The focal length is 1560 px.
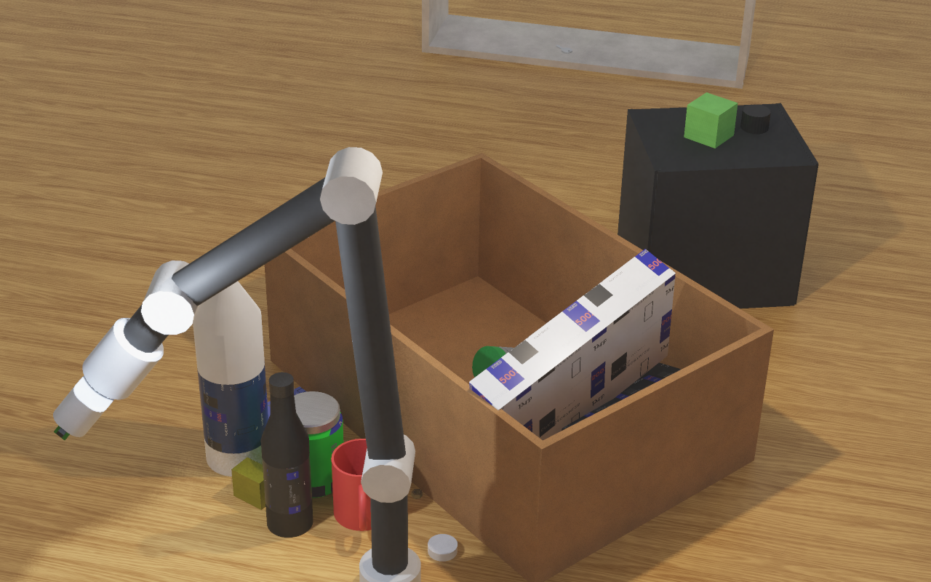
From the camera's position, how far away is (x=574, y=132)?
2.950 metres

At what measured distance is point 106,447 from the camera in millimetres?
2155

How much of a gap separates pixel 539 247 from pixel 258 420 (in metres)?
0.537

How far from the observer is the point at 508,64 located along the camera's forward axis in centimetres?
319.5

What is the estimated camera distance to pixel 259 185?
276.5 cm

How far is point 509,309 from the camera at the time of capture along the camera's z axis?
244.7cm

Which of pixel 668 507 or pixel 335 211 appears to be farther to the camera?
pixel 668 507

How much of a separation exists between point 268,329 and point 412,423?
354 millimetres

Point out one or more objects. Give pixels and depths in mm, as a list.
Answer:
- box (585, 350): 1947 mm
- cap (442, 547): 1982 mm

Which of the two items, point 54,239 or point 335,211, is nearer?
point 335,211

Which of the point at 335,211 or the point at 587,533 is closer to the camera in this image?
the point at 335,211

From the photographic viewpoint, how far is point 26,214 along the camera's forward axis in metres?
2.671

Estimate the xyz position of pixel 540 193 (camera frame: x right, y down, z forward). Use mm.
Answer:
(111, -144, 2316)

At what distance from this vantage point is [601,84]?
312.3 cm

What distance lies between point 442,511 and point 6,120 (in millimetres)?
1374

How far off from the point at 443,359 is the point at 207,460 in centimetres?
40.2

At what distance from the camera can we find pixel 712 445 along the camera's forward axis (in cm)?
206.5

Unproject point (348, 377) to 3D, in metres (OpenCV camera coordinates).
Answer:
(-0.160, 0.118, 2.147)
